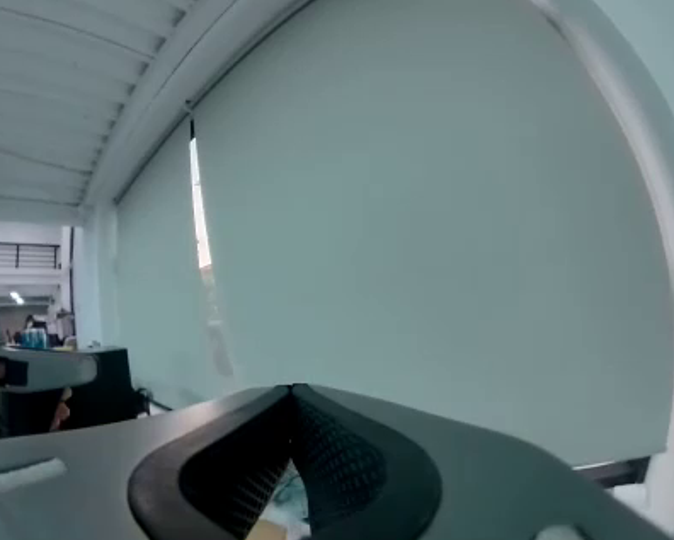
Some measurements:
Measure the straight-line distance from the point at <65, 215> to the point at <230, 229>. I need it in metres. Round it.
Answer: About 3.84 metres
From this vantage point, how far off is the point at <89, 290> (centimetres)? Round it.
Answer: About 243 centimetres
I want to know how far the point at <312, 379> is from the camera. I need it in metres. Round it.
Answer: About 0.99 metres
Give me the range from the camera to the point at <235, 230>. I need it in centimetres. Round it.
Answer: About 122 centimetres
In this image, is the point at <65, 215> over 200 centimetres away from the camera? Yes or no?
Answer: Yes
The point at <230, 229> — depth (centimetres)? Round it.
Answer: About 124 centimetres
